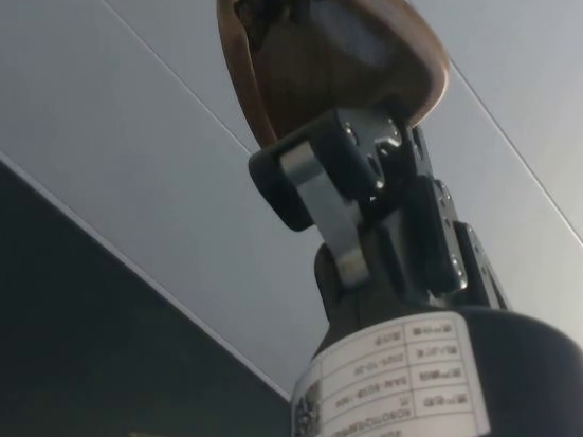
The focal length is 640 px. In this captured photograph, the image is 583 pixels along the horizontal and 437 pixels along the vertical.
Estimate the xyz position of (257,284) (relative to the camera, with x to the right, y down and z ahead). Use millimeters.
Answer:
(-62, 120, 1172)

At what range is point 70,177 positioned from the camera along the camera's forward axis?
1.093m

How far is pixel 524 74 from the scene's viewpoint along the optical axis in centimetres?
85.7

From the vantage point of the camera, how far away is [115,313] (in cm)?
119.5

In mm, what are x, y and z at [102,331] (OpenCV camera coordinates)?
(-335, 201, 1156)

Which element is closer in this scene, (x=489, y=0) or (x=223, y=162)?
(x=489, y=0)

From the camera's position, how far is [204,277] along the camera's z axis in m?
1.189

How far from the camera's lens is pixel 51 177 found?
1.101 m

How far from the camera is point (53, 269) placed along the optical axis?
112.0cm

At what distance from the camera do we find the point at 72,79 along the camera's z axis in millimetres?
961

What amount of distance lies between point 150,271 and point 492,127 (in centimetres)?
66.1

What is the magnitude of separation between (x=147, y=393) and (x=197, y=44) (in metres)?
0.643

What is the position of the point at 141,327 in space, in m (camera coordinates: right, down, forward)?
(-0.284, 0.206, 1.229)

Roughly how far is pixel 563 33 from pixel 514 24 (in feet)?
0.205

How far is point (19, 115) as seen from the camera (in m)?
1.023

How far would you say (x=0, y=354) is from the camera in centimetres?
99.0

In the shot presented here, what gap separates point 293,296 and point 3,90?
584mm

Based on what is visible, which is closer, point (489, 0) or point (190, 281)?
point (489, 0)

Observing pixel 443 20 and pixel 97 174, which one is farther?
pixel 97 174

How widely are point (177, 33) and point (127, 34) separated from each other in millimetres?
71

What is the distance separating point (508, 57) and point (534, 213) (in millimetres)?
282
